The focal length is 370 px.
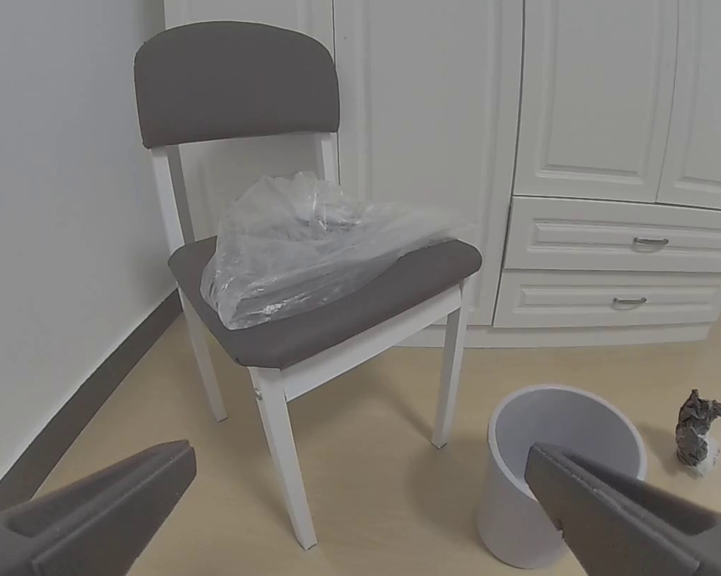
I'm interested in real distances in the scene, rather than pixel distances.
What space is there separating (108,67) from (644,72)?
1316mm

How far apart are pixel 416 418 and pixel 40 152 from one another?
101.2 cm

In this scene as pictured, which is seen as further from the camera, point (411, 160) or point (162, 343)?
point (162, 343)

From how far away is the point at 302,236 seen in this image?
1.565 ft

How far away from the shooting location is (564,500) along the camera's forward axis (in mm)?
75

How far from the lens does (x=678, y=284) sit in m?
0.84

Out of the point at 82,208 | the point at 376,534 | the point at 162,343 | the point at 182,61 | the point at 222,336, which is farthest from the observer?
the point at 162,343

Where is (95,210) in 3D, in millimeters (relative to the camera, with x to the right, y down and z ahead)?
(-671, -191, 792)

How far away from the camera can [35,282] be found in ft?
2.03

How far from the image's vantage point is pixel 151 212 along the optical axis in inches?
40.65

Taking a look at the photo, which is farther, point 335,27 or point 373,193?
point 373,193

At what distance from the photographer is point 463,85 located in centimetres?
68.8

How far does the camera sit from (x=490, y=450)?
45.1 cm

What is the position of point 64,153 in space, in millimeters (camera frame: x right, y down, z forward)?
(-678, -301, 661)

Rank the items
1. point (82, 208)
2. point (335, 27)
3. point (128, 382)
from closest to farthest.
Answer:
point (335, 27), point (82, 208), point (128, 382)

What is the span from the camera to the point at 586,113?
0.68m

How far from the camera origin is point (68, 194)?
69.3 centimetres

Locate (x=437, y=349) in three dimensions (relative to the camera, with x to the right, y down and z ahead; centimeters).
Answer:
(21.8, 17.5, 102.5)

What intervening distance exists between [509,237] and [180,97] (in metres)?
0.74

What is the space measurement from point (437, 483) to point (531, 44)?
35.50 inches

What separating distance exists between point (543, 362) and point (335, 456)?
0.61 m

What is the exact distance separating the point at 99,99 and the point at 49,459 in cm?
86.8

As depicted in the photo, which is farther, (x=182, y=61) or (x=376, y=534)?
(x=376, y=534)
